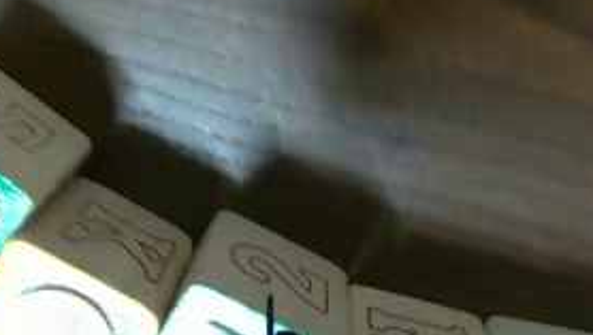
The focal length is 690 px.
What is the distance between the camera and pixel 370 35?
0.423 feet

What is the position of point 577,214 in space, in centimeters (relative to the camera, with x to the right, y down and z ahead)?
(5.4, 0.9, 13.9)

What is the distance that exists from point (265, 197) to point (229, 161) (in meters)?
0.010

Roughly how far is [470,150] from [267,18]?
1.81 inches

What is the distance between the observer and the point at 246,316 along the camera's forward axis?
0.117 metres

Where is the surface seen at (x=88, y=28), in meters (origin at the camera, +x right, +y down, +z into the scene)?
(-0.041, -0.027, 0.131)

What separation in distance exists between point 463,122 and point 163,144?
0.059m

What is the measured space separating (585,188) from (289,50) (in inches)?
2.45

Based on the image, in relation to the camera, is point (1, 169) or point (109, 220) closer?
point (1, 169)

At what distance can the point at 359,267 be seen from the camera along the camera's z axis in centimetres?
14.5

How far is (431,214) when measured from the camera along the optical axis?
0.460 ft

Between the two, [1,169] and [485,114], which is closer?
[1,169]

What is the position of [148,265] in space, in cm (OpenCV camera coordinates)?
(-2.7, 1.8, 12.7)

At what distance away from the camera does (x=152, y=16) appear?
0.130m

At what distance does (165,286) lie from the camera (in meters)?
0.124

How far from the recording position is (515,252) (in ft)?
0.465

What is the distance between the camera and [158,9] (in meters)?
0.129

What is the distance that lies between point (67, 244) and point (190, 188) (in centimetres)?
3.0

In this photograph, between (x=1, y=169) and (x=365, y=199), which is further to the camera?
(x=365, y=199)

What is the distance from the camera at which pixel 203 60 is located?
0.132 m

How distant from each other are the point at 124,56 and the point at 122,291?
0.046 meters
